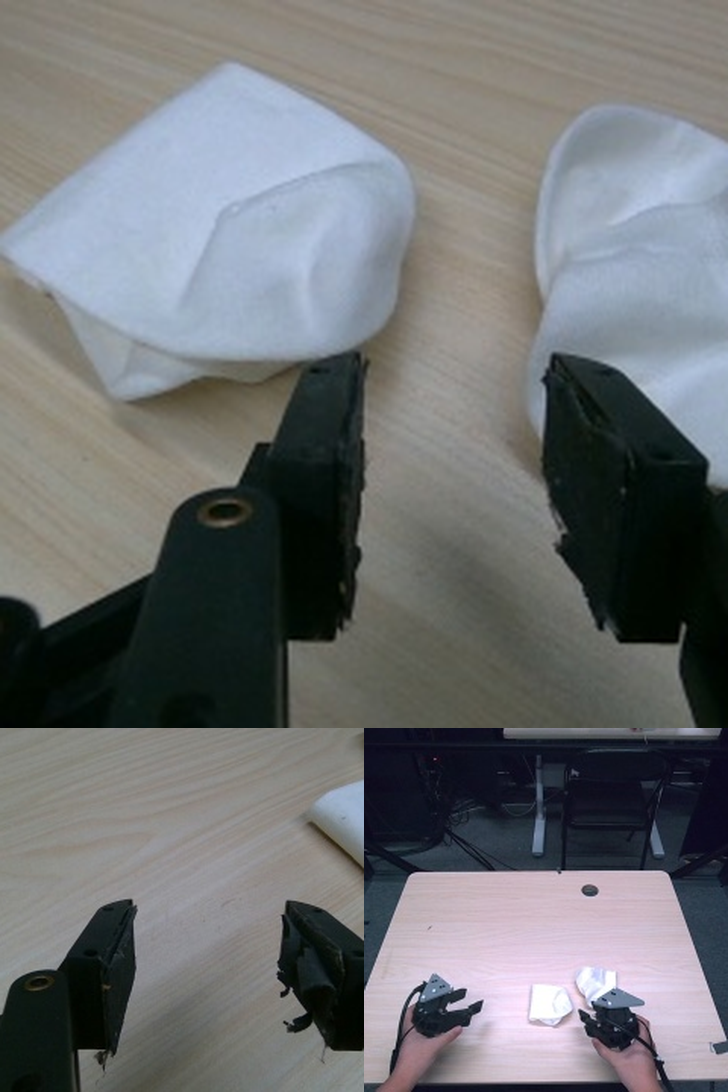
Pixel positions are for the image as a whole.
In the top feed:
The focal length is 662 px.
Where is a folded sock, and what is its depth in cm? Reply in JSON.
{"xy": [226, 229], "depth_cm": 14.7}
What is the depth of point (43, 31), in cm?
22.7
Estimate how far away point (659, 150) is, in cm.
17.2
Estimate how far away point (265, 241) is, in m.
0.143
